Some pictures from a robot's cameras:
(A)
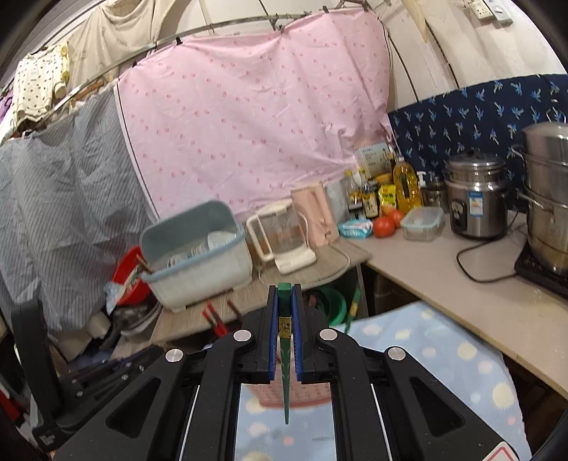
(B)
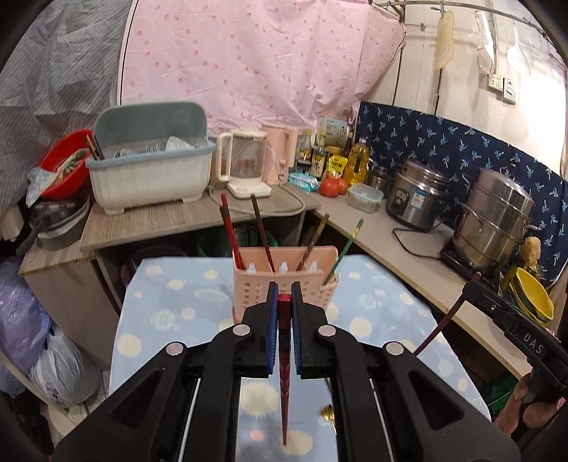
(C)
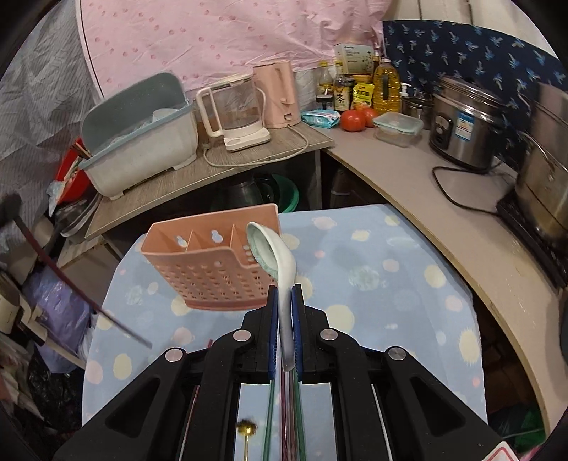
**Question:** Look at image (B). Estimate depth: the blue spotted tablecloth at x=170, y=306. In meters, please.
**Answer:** 0.382 metres.

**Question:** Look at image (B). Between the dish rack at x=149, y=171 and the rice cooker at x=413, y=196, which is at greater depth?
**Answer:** The rice cooker.

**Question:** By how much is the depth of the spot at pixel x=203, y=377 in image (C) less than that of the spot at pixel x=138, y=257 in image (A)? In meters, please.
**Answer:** 0.647 metres.

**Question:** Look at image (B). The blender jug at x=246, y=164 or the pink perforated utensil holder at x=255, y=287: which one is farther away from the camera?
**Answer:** The blender jug.

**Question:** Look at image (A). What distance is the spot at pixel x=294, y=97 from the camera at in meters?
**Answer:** 0.877 metres.

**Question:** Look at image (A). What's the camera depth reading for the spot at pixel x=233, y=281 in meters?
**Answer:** 0.730 metres.

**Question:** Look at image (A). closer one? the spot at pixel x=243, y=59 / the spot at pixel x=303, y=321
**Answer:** The spot at pixel x=303, y=321.

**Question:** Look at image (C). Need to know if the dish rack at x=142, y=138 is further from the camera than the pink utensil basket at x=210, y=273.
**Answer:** Yes.

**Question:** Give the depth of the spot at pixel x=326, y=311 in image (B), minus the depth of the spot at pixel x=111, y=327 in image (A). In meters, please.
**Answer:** -0.302 metres.

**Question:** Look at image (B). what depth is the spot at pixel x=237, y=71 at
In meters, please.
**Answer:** 0.702 metres.

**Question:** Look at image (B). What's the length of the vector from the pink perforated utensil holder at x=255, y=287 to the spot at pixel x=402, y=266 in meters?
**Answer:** 0.469 metres.

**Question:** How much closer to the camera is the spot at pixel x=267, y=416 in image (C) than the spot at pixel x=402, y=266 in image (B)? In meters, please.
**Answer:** 0.365 metres.

